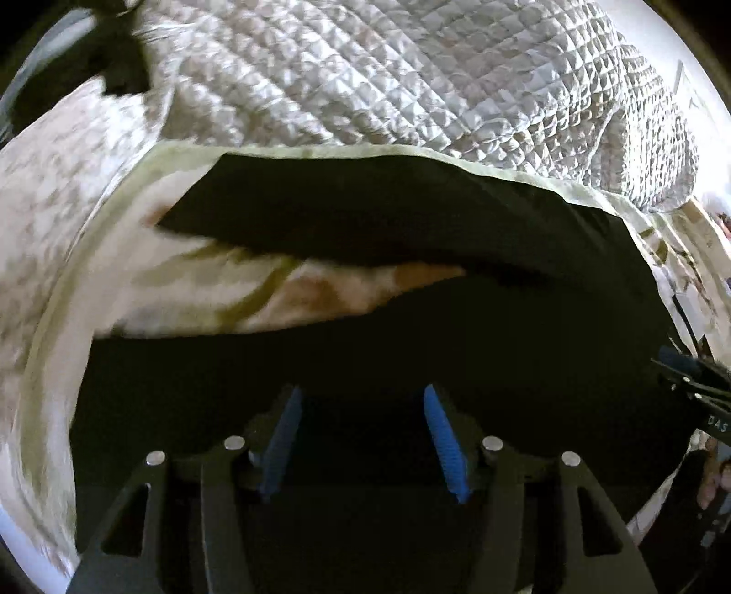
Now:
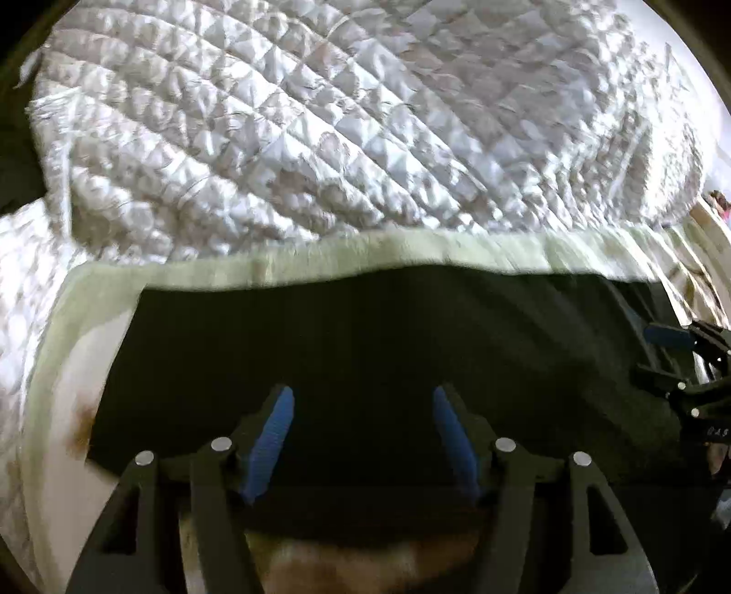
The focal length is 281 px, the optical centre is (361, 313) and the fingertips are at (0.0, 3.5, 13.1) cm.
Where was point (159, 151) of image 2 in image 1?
[250, 76]
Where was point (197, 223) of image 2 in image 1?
[266, 126]
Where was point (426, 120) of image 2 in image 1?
[430, 83]
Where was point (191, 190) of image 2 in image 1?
[269, 103]
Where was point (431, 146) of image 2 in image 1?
[432, 99]
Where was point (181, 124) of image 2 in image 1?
[269, 62]
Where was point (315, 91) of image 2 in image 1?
[359, 57]
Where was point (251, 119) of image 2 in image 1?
[316, 67]
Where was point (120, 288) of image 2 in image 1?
[202, 154]
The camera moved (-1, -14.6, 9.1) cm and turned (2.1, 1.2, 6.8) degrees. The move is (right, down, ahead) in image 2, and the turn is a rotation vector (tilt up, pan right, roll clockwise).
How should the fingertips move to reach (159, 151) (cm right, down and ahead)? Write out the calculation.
In image 1: (250, 76)
Lens distortion: noticeable, but triangulation still works here
Without the rotation = (250, 76) rotated by (-2.1, -1.2, -6.8) degrees = (220, 106)
Shift in x = 220 − 159 = 61 px
Pixels from centre = 220 − 361 = -141 px
Depth = (focal length × move right − pixels from centre × move ahead) ÷ shift = (281 × (-1) − (-141) × 9.1) ÷ 61 = (-281 − (-1283.1)) ÷ 61 = 1002.1 ÷ 61 = 16.4 cm
Right of the camera ≈ -17.4 cm
Down from the camera ≈ -13.9 cm
Offset = (right, down, depth) − fingertips = (-17.4, -13.9, 16.4) − (0.0, 3.5, 13.1) = (-17.4, -17.4, 3.3) cm
Is that point where the fingertips would close? no
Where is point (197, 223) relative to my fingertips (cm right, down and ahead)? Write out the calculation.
In image 1: (266, 126)
Lens distortion: too large to triangulate
Depth ≈ 23.0 cm
Right of the camera ≈ -15.9 cm
Down from the camera ≈ -8.8 cm
Offset = (right, down, depth) − fingertips = (-15.9, -8.8, 23.0) − (0.0, 3.5, 13.1) = (-15.9, -12.3, 9.9) cm
Is that point where the fingertips would close? no
